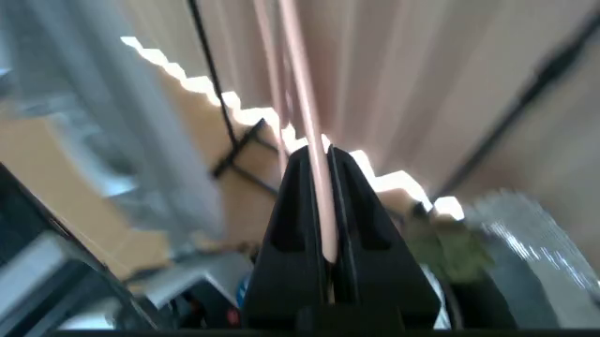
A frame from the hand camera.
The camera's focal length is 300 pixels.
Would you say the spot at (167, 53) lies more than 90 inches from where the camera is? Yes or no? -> no
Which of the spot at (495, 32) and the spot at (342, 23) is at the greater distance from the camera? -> My answer is the spot at (342, 23).
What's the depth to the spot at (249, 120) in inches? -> The camera is 51.3 inches from the spot at (249, 120).
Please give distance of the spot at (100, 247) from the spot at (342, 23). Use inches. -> 44.8 inches or so.
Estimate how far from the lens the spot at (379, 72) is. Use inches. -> Roughly 32.8 inches from the viewpoint.
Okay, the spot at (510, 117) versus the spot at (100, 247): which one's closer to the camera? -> the spot at (510, 117)
